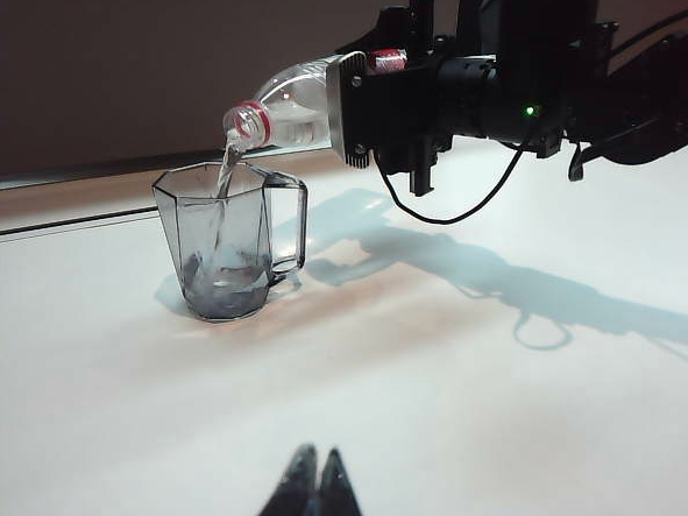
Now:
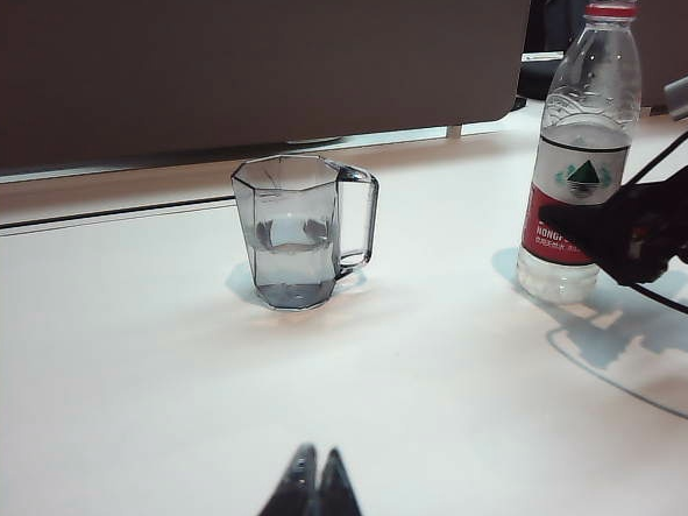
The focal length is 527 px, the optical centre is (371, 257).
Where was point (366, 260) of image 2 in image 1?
[299, 265]
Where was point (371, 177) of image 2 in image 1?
[300, 182]
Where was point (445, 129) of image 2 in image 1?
hidden
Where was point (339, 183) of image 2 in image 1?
[266, 189]
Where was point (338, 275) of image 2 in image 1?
[271, 282]
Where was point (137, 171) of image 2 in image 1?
[55, 185]
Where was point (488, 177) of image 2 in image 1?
hidden
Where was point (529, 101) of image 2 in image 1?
hidden
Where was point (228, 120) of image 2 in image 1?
[151, 128]
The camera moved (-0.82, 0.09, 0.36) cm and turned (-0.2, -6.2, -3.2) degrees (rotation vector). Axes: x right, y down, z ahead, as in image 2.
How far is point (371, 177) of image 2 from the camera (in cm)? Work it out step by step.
Match in image 1: (300, 182)
Lens distortion: small
Corrected for the turn = (300, 182) rotated by (0.2, 6.2, 3.2) degrees = (362, 179)
Shift in x = 362 - 371 = -9 px, too small to triangulate
Depth ≈ 41.1 cm
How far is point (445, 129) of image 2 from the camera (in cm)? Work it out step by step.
Match in image 1: hidden, so can't triangulate
Depth ≈ 85.6 cm
